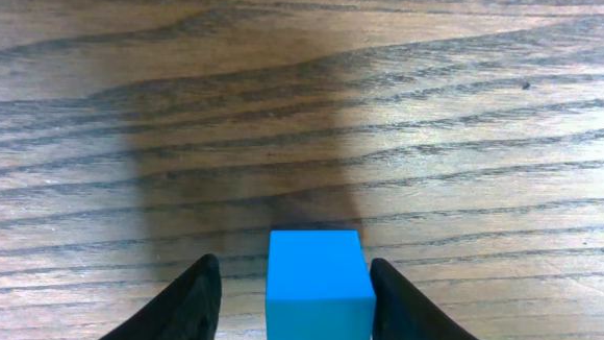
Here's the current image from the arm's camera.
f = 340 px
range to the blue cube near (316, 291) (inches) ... 3.0
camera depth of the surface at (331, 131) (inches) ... 3.4
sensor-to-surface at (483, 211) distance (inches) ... 3.9
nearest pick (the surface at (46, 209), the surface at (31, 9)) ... surface at (31, 9)
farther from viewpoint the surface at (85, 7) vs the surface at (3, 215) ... surface at (3, 215)
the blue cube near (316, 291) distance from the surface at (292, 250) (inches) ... 0.6
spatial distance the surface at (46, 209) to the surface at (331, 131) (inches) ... 3.2
